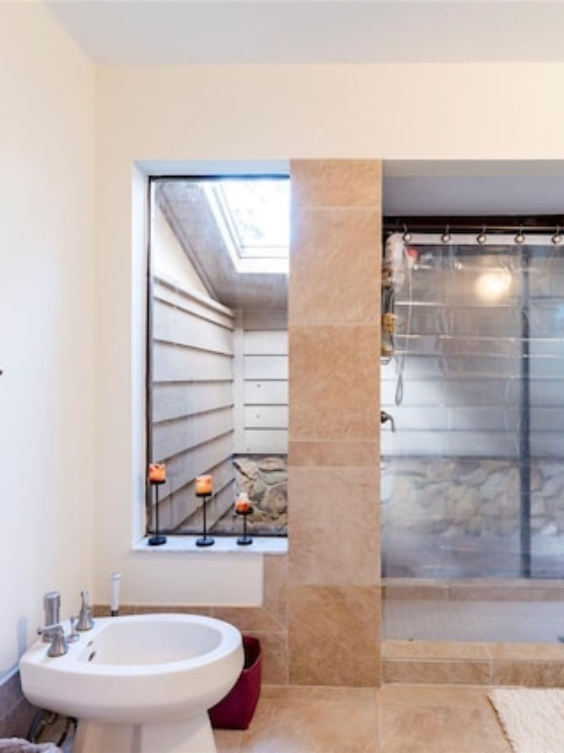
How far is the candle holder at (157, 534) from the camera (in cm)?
198.5
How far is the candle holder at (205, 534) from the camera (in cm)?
198.4
